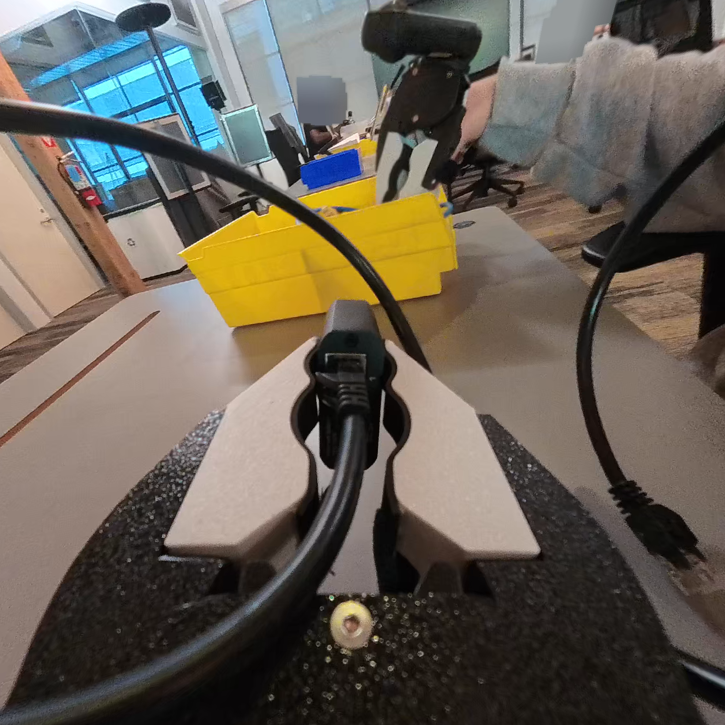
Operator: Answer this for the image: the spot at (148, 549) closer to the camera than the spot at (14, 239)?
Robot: yep
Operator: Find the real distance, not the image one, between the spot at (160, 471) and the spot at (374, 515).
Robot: 13.6 cm
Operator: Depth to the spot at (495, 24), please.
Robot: 445.4 cm
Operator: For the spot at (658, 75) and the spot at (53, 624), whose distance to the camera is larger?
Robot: the spot at (658, 75)
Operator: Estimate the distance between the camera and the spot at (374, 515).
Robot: 18.6 cm
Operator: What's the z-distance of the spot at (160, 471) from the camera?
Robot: 7.3 cm
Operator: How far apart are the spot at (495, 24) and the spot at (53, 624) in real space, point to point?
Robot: 616.3 cm
